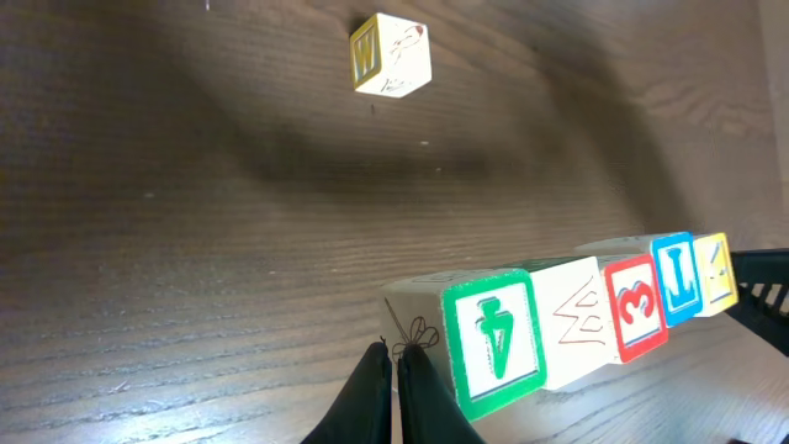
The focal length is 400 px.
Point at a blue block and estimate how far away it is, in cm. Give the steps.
Location: (672, 252)
Endpoints: (670, 236), (688, 318)
Apparent size = sqrt((688 - 670)**2 + (318 - 236)**2) = 84 px
Actual size ~ 2.9 cm
Distance from the camera = focal length * actual size / apparent size = 400 * 2.9 / 84 = 13.8 cm
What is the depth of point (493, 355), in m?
0.089
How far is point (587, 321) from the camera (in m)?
0.105
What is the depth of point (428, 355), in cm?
9.1
